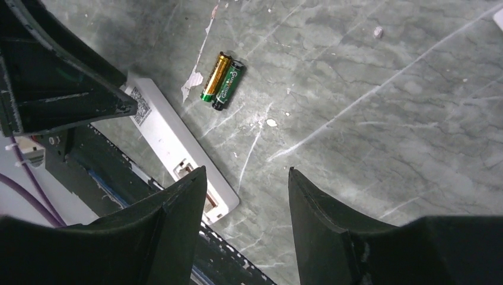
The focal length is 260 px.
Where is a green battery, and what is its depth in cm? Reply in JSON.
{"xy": [235, 73], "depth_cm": 19.9}
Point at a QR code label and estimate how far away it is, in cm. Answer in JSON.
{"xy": [143, 108], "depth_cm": 23.5}
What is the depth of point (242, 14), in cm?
19.3
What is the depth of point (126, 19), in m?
0.245
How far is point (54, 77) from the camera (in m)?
0.173
